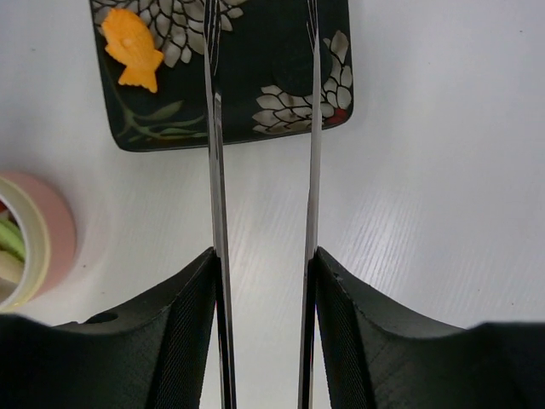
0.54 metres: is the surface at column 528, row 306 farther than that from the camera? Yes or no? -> No
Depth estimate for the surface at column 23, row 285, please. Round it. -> It's 24 centimetres away.
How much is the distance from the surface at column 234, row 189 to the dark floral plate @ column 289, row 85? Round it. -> Roughly 10 centimetres.
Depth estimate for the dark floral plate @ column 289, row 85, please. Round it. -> Looks like 26 centimetres.
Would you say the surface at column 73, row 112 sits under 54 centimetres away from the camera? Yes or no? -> Yes
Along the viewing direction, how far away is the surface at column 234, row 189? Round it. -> Its depth is about 29 centimetres.
